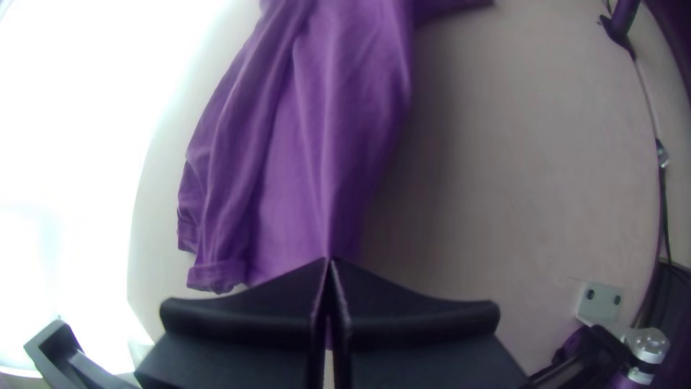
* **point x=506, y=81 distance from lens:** 14.7 cm.
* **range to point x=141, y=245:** 36.1 cm.
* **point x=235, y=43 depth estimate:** 32.3 cm.
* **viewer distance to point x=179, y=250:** 29.2 cm.
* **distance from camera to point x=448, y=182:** 16.2 cm.
